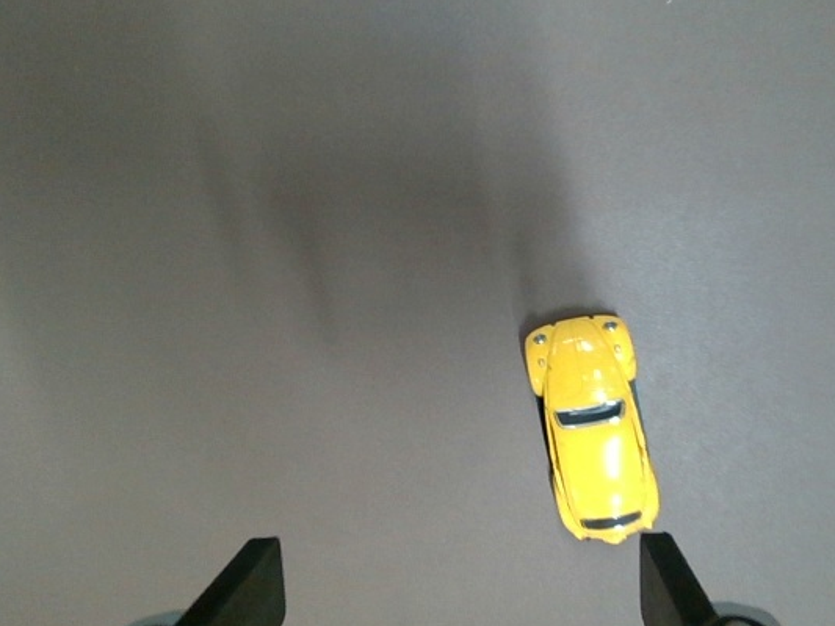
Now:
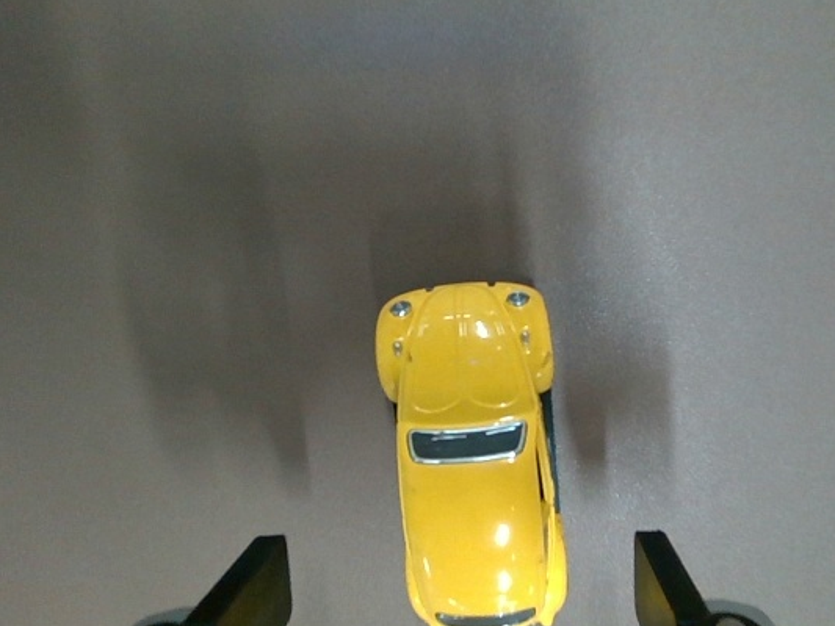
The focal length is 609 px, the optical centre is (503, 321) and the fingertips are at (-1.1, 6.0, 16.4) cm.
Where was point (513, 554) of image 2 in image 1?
[621, 482]
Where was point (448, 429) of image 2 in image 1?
[577, 407]
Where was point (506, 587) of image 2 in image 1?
[619, 503]
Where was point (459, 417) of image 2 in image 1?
[583, 400]
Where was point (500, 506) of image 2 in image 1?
[612, 452]
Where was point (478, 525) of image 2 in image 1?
[599, 464]
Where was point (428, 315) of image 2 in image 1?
[557, 341]
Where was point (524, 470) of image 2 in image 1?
[625, 429]
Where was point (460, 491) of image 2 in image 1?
[588, 444]
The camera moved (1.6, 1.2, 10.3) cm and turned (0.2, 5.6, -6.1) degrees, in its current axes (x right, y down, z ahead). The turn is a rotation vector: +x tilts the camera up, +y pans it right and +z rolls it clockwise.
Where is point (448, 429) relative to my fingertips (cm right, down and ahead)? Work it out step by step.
In image 1: (577, 407)
Lens distortion: small
With the camera's turn undone = (577, 407) rotated by (-0.2, -5.6, 6.1) degrees = (508, 413)
Parallax in x = 508 - 448 = 60 px
Pixels from centre = 508 - 503 = 5 px
Depth = (focal length * move right - pixels from centre * move ahead) / parallax = (609 * 1.6 - 5 * 10.3) / 60 = (974.4 - 51.5) / 60 = 922.9 / 60 = 15.4 cm
Right of the camera = (x - centre x) * depth / focal length = (448 - 503) * 15.4 / 609 = -1.4 cm
Down from the camera = (y - centre y) * depth / focal length = (429 - 321) * 15.4 / 609 = 2.7 cm
From the fingertips = (right, down, depth) - fingertips = (-1.4, 2.7, 15.4) - (-1.1, 6.0, 16.4) = (-0.3, -3.3, -1.0) cm
Would closing now pinch that exact spot? no
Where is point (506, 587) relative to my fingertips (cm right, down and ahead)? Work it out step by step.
In image 1: (619, 503)
Lens distortion: small
With the camera's turn undone = (619, 503) rotated by (-0.2, -5.6, 6.1) degrees = (539, 511)
Parallax in y = 511 - 587 = -76 px
Pixels from centre = 511 - 321 = 190 px
Depth = (focal length * move down - pixels from centre * move ahead) / parallax = (609 * 1.2 - 190 * 10.3) / (-76) = (730.8 - 1957) / (-76) = -1226.2 / (-76) = 16.1 cm
Right of the camera = (x - centre x) * depth / focal length = (506 - 503) * 16.1 / 609 = 0.1 cm
Down from the camera = (y - centre y) * depth / focal length = (587 - 321) * 16.1 / 609 = 7.0 cm
From the fingertips = (right, down, depth) - fingertips = (0.1, 7.0, 16.1) - (-1.1, 6.0, 16.4) = (1.2, 1.0, -0.3) cm
Would closing now pinch that exact spot? maybe
